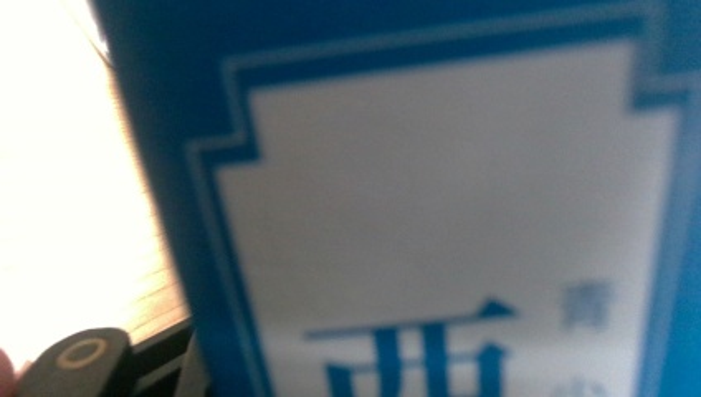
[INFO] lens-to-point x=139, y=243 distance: 17.0 centimeters
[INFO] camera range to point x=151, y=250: 17.2 centimeters
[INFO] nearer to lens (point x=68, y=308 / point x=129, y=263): point x=68, y=308
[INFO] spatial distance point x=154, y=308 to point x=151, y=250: 2.9 centimeters
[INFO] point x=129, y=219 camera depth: 17.4 centimeters
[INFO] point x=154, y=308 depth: 15.8 centimeters
